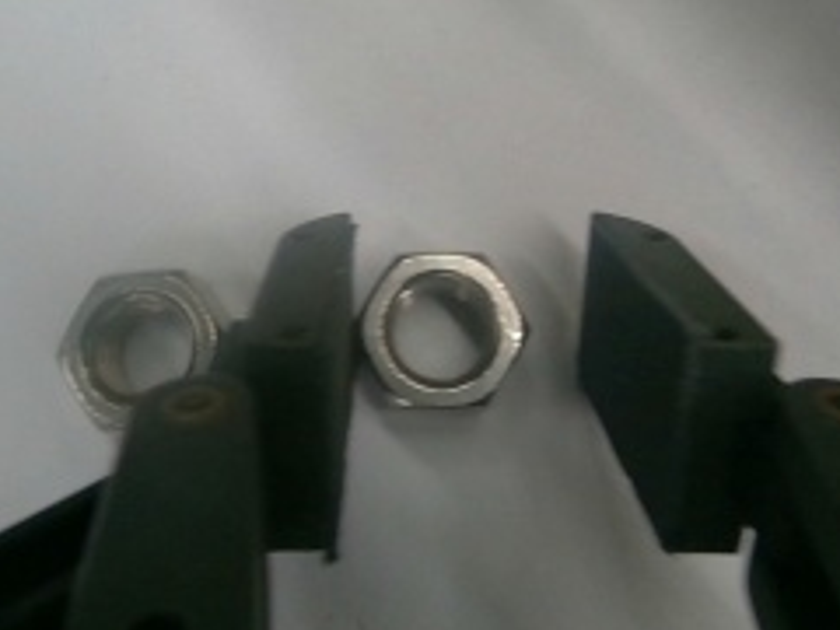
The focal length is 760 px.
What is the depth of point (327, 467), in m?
0.071
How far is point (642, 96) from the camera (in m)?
0.120
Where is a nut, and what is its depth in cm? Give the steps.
Location: (456, 278)
Edge pixels: (362, 329), (526, 329)
Size in the image = 526 - 362 = 164 px
Actual size: about 2.1 cm
Depth = focal length * actual size / size in the image = 760 * 2.1 / 164 = 9.7 cm
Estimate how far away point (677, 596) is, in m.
0.104
